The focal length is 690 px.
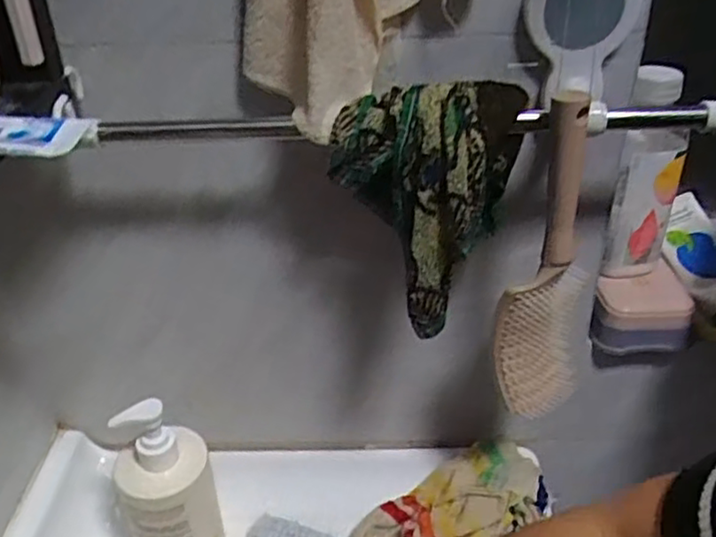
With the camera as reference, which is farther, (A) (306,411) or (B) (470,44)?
(A) (306,411)

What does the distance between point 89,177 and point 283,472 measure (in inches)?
13.54

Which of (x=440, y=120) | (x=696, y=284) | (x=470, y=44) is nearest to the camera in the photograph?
(x=440, y=120)

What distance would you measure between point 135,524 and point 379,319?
26.9cm

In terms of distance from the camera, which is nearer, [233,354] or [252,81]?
[252,81]

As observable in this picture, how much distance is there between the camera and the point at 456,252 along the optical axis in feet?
1.488

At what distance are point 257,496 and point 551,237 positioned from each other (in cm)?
40.4

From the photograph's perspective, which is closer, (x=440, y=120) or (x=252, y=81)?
(x=440, y=120)

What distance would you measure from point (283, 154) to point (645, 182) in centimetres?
31.4

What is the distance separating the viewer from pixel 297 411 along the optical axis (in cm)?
68.7

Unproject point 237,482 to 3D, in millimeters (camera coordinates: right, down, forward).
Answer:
(-121, 216, 698)

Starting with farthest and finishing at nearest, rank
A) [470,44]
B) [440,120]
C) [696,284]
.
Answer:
[696,284], [470,44], [440,120]

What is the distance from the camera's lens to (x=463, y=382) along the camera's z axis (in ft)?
2.206

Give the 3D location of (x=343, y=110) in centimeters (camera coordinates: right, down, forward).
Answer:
(-1.0, -10.4, 45.5)

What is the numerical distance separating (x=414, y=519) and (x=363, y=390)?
12.8cm

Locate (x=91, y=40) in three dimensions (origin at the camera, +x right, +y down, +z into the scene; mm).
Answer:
(-205, -176, 533)

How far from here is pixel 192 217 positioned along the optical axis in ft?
1.835

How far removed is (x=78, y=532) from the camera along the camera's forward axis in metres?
0.643

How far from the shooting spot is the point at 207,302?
0.623m

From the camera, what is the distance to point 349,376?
0.669 m

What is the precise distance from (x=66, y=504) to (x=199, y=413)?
14.5 cm

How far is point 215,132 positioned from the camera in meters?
0.475

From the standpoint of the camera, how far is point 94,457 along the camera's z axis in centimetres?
69.4
